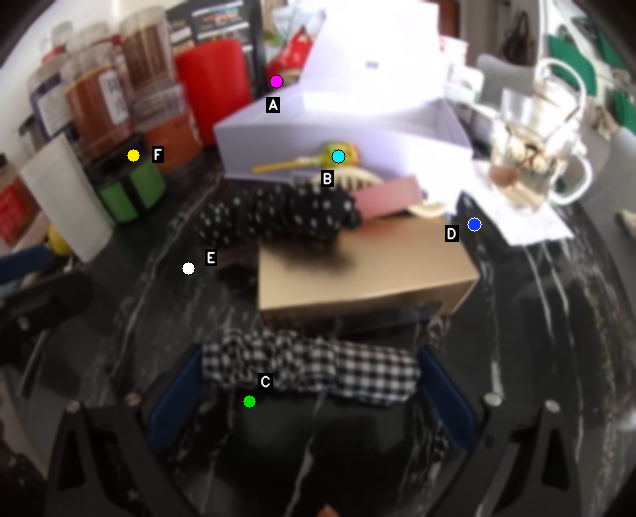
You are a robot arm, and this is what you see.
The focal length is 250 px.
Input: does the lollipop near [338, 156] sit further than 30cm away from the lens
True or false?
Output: false
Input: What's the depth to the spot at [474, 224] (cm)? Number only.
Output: 17.4
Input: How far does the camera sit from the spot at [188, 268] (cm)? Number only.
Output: 15.9
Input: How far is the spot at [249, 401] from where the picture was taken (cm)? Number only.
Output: 10.2
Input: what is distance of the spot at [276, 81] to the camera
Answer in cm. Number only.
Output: 35.2
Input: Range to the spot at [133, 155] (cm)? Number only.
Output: 17.1
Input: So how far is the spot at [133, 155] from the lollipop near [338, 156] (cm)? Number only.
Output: 18.9
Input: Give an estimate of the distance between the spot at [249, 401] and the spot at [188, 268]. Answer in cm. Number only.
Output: 10.3
